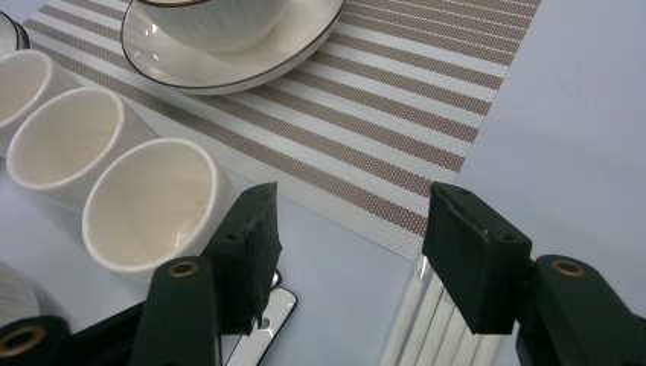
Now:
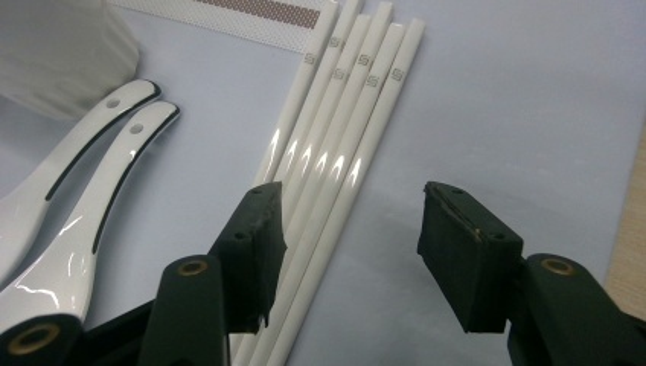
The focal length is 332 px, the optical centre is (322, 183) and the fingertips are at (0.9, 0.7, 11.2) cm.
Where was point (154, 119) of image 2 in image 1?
[279, 314]
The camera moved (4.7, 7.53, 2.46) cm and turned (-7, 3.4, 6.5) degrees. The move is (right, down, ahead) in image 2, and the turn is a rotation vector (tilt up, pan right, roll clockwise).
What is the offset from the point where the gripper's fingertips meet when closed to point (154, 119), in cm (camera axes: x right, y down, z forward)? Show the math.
In image 1: (279, 314)
Lens distortion: small
Corrected for the turn = (279, 314) rotated by (7, -3.4, -6.5) degrees = (273, 275)
Shift in y = 275 - 119 = 156 px
Pixels from centre = 275 - 183 = 92 px
Depth = (focal length × move down - pixels from centre × move ahead) / shift = (332 × 7.53 - 92 × 2.46) / 156 = (2499.96 - 226.32) / 156 = 2273.64 / 156 = 14.6 cm
Right of the camera = (x - centre x) × depth / focal length = (154 - 322) × 14.6 / 332 = -7.4 cm
Down from the camera = (y - centre y) × depth / focal length = (119 - 183) × 14.6 / 332 = -2.8 cm
Offset = (right, down, depth) - fingertips = (-7.4, -2.8, 14.6) - (0.9, 0.7, 11.2) = (-8.3, -3.5, 3.4) cm
Between the fingers? no
